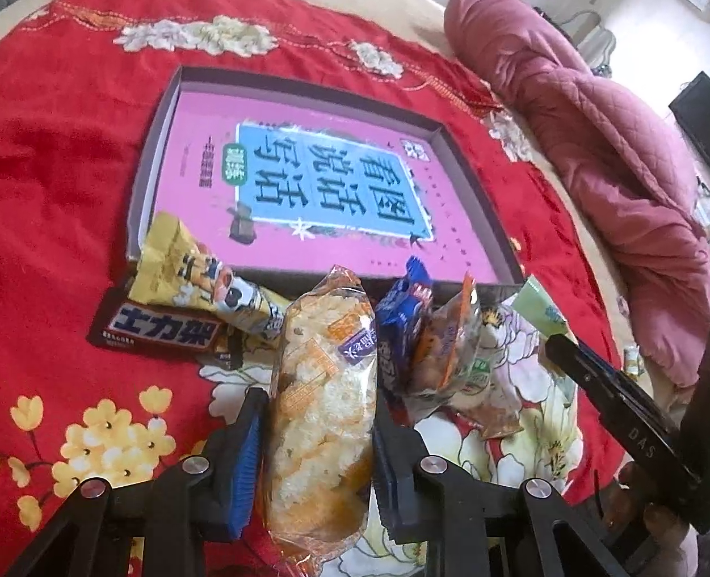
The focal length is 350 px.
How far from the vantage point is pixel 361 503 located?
0.089m

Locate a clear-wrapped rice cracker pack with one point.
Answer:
[323,401]

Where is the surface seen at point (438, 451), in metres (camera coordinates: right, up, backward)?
(0.056, -0.104, -0.204)

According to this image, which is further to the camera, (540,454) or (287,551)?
(540,454)

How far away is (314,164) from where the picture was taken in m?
0.285

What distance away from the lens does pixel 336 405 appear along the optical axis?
98mm

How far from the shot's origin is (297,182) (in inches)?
10.43

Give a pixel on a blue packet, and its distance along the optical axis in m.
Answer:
(402, 311), 0.174 m

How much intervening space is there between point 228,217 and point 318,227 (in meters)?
0.065

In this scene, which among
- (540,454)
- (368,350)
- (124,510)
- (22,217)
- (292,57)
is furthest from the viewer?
(292,57)

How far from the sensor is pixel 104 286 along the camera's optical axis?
0.501ft

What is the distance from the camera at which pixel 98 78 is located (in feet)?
0.730

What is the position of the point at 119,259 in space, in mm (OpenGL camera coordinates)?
(-139, 19, -174)

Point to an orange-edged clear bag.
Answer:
(445, 350)

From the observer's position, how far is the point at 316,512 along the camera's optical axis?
8.3cm

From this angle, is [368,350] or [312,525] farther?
[368,350]

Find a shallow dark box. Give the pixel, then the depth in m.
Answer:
[467,175], 0.352 m

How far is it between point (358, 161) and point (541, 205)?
344mm

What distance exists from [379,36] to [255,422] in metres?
0.665

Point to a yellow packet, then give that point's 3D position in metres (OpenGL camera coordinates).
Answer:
(189, 271), at (-0.070, 0.008, -0.138)

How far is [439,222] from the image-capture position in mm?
320

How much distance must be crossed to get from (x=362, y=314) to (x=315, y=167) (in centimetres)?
20.4
